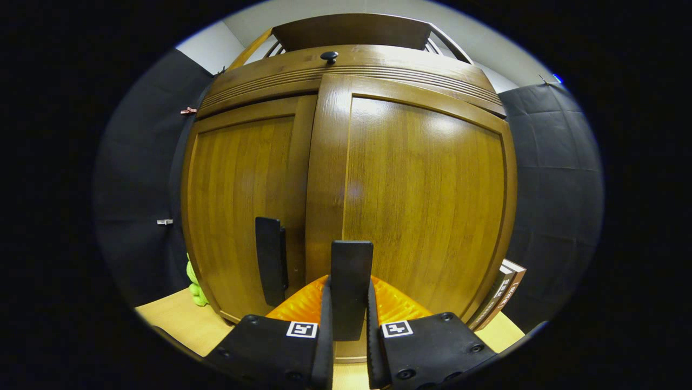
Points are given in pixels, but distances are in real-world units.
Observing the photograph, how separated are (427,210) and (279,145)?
0.663 ft

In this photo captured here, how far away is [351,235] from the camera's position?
173mm

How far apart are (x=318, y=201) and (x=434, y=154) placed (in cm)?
13.8

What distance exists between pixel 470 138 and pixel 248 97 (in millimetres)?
332

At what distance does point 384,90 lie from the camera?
0.15 m

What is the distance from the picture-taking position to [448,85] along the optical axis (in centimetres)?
17.2

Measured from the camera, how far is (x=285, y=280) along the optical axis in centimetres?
19.7

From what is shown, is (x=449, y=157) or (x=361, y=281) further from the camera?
(x=449, y=157)

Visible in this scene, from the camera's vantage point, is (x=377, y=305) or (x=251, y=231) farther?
(x=251, y=231)

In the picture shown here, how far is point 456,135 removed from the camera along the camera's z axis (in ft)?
0.55

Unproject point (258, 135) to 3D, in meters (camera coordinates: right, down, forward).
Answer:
(-0.124, -0.100, 0.205)

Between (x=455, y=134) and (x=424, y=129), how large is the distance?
45 mm

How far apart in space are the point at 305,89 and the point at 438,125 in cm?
18.5

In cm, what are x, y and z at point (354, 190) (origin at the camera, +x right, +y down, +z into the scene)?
(0.8, -0.9, 16.9)

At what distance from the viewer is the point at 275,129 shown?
0.666ft

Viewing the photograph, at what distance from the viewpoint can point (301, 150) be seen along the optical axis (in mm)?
202

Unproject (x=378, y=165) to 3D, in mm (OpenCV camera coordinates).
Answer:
(32, -38, 170)

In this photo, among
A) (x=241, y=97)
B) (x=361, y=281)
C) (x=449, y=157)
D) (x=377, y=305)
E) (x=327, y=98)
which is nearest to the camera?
(x=377, y=305)

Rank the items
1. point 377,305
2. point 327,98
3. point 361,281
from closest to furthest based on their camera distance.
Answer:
point 377,305
point 361,281
point 327,98

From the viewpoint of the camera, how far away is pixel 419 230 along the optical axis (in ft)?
0.59

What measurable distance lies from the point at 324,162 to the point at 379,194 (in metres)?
0.07

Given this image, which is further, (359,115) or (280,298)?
(280,298)

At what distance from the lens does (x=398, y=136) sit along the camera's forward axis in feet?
0.54
